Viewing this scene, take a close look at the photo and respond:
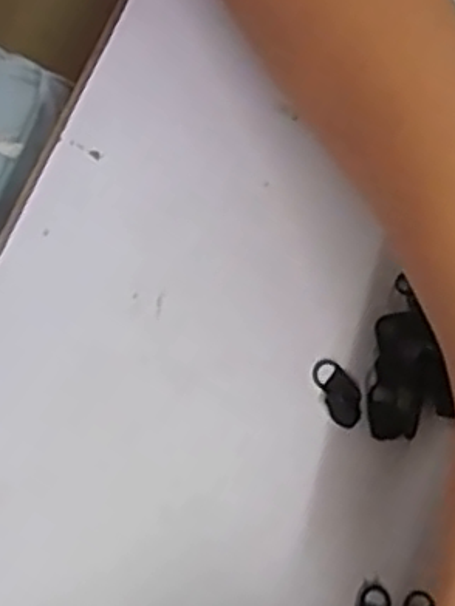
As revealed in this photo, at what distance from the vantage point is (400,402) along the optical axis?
318 mm

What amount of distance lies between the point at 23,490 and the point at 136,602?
54 mm

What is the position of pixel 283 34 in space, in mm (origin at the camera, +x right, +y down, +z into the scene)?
(19, -91, 287)

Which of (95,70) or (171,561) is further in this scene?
(95,70)

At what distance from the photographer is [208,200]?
34.0 cm

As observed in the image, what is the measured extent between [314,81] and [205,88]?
0.077 m

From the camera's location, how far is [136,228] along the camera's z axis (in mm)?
340

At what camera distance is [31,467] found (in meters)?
0.321

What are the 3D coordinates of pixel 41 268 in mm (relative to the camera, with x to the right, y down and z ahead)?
(-70, -14, 340)

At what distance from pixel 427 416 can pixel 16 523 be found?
0.147m

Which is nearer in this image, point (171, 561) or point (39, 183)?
point (171, 561)

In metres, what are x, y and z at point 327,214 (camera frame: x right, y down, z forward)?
(0.039, -0.035, 0.335)

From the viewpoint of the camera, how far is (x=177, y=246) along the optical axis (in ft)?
1.105

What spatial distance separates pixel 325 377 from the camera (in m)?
0.323

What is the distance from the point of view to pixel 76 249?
0.341 m

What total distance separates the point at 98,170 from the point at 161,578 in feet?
0.498

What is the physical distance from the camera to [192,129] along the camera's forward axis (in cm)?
34.5

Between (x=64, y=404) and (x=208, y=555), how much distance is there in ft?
0.241

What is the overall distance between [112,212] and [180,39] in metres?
0.076

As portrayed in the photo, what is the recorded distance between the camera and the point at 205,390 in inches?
12.76
